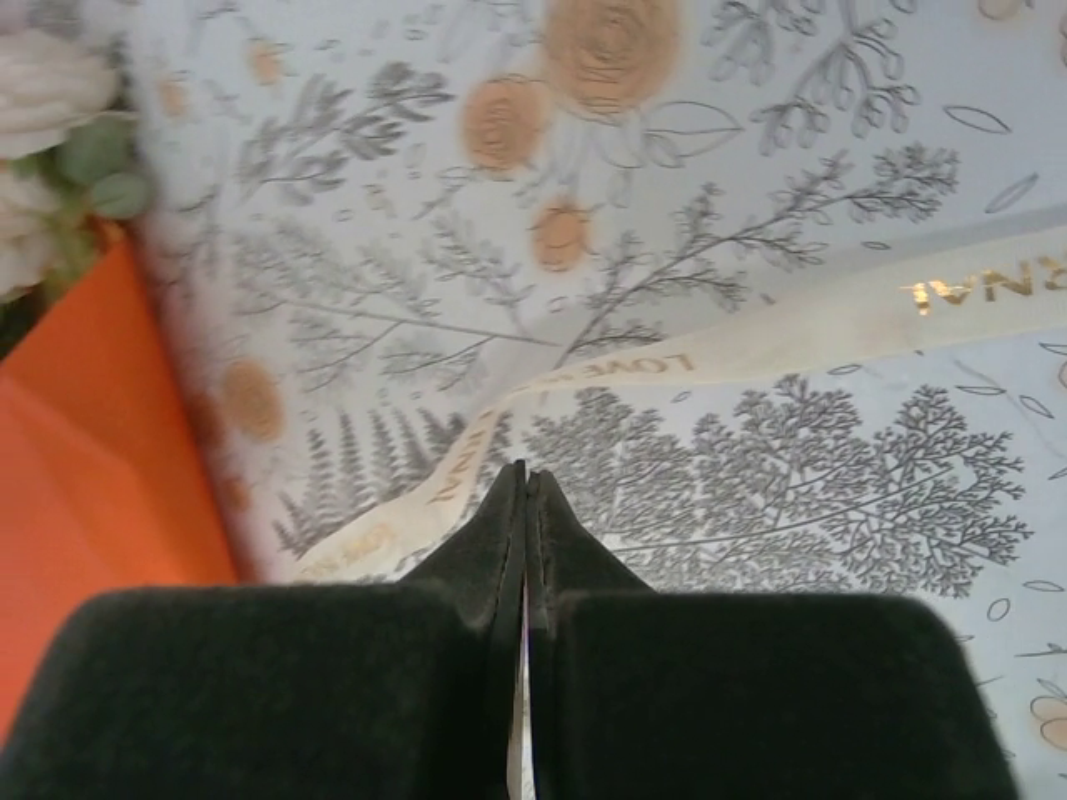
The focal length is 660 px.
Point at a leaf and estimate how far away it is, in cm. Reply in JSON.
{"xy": [697, 129], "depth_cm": 17.3}
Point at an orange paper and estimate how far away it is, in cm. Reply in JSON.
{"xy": [105, 495], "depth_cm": 28.3}
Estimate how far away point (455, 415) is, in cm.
24.2
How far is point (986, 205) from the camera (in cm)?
14.8
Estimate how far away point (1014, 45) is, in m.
0.138
